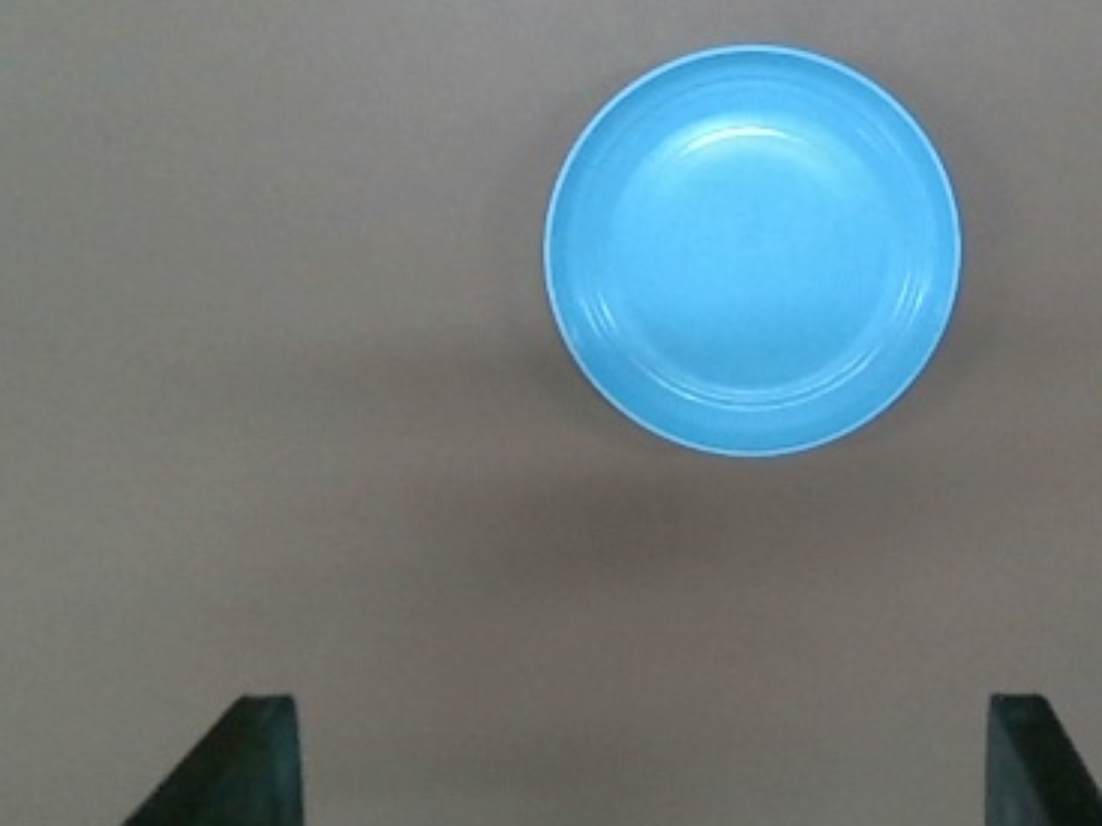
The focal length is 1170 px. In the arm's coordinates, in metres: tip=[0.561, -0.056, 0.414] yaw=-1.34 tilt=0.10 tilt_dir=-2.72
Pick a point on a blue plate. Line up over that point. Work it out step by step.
Blue plate: pixel (755, 214)
Spot straight below the gripper: (684, 255)
Offset right in the picture ≈ 0.035 m
Offset up in the picture ≈ 0.018 m
Picture right, in the arm's axes = (cos(yaw), sin(yaw)) = (cos(-1.34), sin(-1.34)) = (0.229, -0.973)
Picture up, in the arm's axes = (-sin(yaw), cos(yaw)) = (0.973, 0.229)
Move = offset right × picture right + offset up × picture up = 0.035 × (0.229, -0.973) + 0.018 × (0.973, 0.229) = (0.026, -0.030) m
New position = tip + move = (0.561, -0.056) + (0.026, -0.030) = (0.587, -0.086) m
Distance to move = √(0.026² + (-0.030)²) = 0.040 m
Lined up already (within 0.02 m)? 0.040 ≥ 0.02, so no
